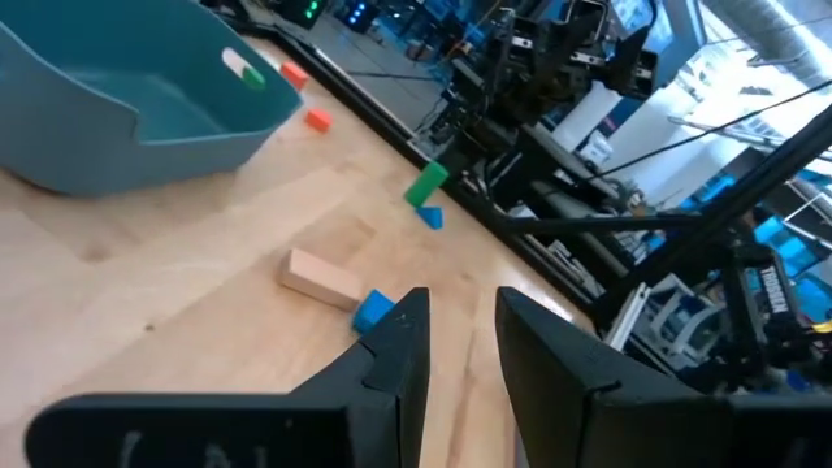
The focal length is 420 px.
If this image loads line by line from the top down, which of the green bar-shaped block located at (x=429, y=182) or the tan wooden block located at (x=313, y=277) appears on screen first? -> The green bar-shaped block
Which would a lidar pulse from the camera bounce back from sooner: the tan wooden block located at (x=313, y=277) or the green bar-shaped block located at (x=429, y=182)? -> The tan wooden block
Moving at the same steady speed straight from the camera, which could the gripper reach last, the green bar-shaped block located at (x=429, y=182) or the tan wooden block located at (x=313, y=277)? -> The green bar-shaped block
